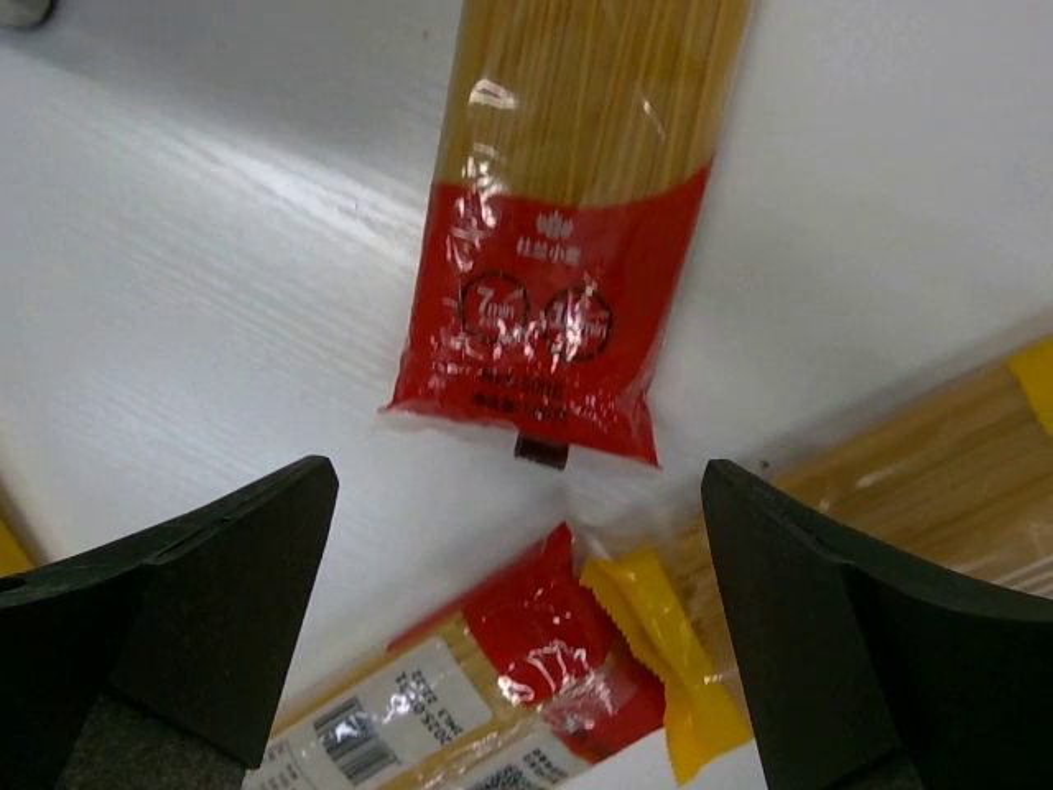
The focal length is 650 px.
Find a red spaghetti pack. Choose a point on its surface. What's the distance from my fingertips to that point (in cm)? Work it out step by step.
Where the fingertips would meet: pixel (515, 473), depth ≈ 14.9 cm
Red spaghetti pack: pixel (586, 102), depth ≈ 18.1 cm
Forward = object depth − fingertip depth = 18.1 − 14.9 = 3.2 cm
Right of the fingertips ≈ 1.9 cm
Down from the fingertips ≈ -10.0 cm
Distance = √(forward² + right² + down²) = √(3.2² + 1.9² + (-10.0)²) = 10.7 cm
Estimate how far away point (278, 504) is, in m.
0.120
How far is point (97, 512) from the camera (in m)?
0.237
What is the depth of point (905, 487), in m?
0.210
